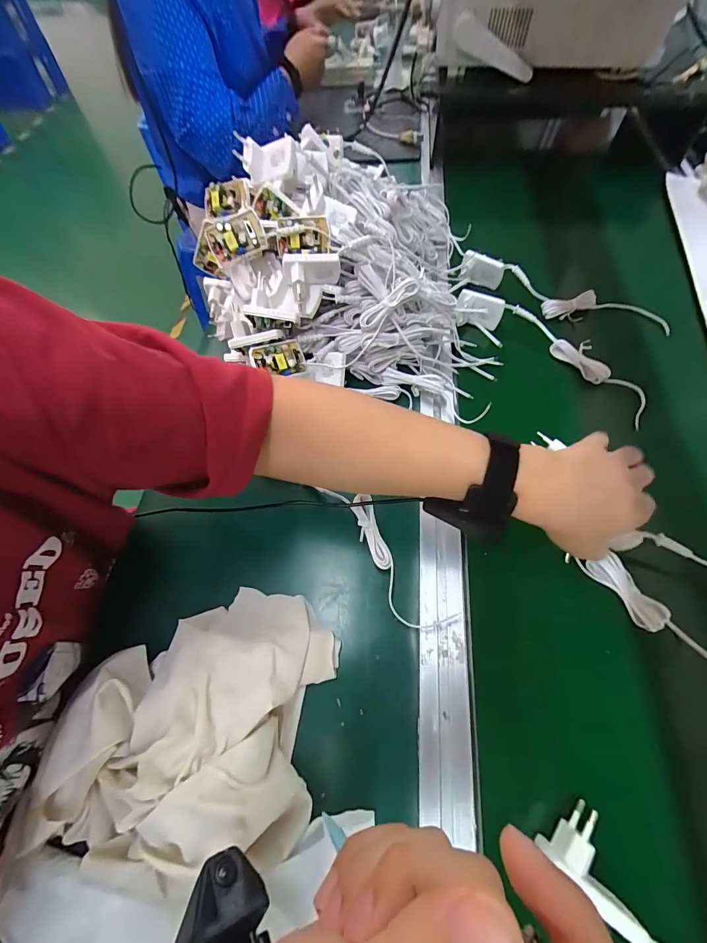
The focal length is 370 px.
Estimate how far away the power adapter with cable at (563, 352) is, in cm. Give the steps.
Opposite edges: (458, 295), (645, 408)
Physical size ≈ 26.9 cm
Size in pixels = √((645 − 458)² + (408 − 295)²) = 218 px
Distance from the camera = focal length × physical size / size in pixels = 370 × 26.9 / 218 = 45.7 cm
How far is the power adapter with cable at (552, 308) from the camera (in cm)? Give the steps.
Opposite edges: (460, 267), (668, 335)
Physical size ≈ 29.3 cm
Size in pixels = √((668 − 460)² + (335 − 267)²) = 219 px
Distance from the camera = focal length × physical size / size in pixels = 370 × 29.3 / 219 = 49.5 cm
